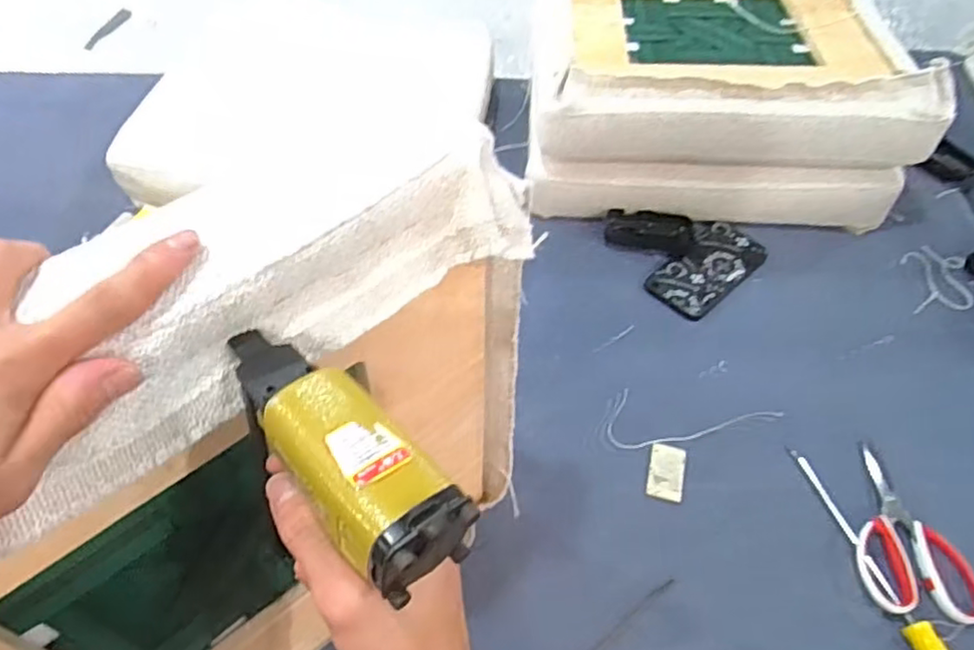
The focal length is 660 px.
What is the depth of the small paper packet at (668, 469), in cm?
68.3
